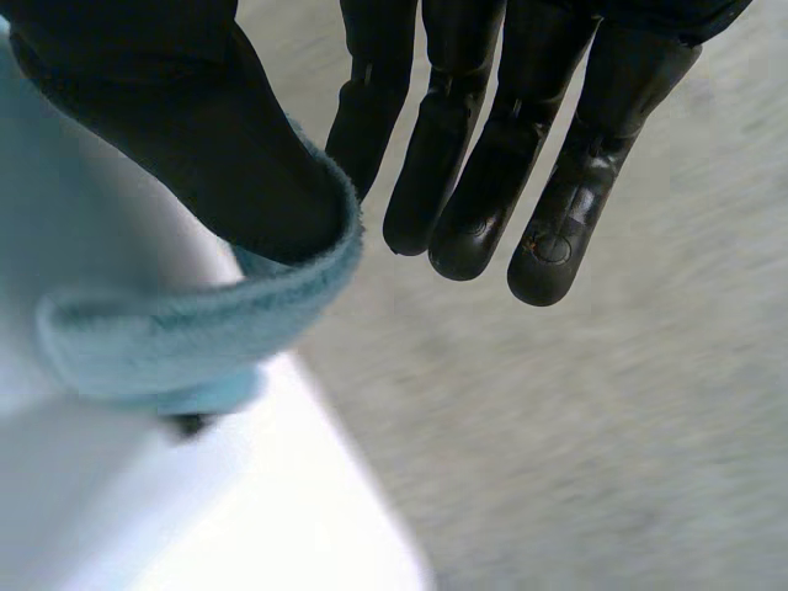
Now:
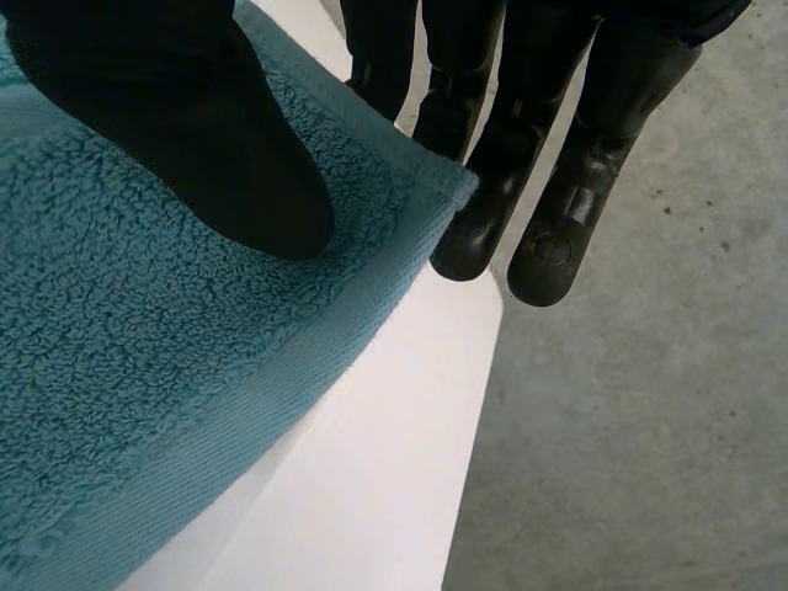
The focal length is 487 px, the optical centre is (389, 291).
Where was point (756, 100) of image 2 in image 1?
[619, 411]
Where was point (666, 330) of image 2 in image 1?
out of view
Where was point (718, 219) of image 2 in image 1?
[608, 508]
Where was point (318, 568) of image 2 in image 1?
out of view
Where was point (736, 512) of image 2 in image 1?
out of view
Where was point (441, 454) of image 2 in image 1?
out of view
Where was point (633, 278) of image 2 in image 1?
[543, 562]
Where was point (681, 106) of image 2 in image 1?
[563, 412]
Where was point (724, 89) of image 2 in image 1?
[594, 401]
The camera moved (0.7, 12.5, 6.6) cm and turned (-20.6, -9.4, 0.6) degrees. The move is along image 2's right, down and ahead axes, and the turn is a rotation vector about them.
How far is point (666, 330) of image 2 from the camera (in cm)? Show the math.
In image 1: out of view, so can't triangulate
Depth by eye ~ 58.9 cm
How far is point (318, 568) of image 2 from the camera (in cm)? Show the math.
In image 1: out of view, so can't triangulate
Depth by eye ~ 21.1 cm
